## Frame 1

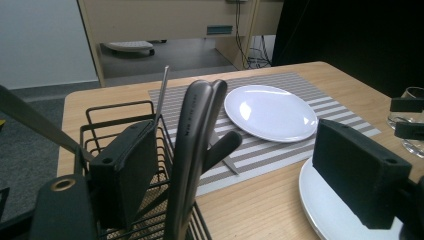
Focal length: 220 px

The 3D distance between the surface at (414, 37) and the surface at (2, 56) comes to two hundred fifteen centimetres.
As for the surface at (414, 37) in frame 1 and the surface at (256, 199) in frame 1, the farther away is the surface at (414, 37) in frame 1.
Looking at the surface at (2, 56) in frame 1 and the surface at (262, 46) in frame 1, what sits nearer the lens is the surface at (2, 56) in frame 1.
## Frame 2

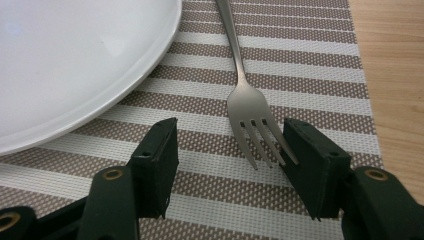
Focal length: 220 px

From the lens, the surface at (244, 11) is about seventeen centimetres away.
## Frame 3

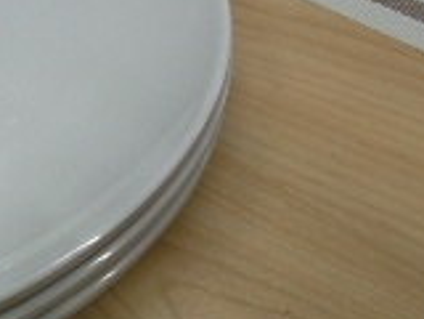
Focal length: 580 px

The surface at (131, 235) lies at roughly twelve centimetres from the camera.
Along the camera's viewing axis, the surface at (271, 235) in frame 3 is fifteen centimetres out.
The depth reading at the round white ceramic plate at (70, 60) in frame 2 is fifteen centimetres.
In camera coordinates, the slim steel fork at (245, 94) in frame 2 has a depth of eleven centimetres.
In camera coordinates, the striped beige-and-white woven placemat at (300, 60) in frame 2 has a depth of fourteen centimetres.
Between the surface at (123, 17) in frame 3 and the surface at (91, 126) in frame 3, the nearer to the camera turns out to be the surface at (91, 126) in frame 3.
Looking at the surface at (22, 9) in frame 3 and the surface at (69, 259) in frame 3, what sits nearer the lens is the surface at (69, 259) in frame 3.
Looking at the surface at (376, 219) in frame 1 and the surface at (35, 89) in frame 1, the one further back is the surface at (35, 89) in frame 1.
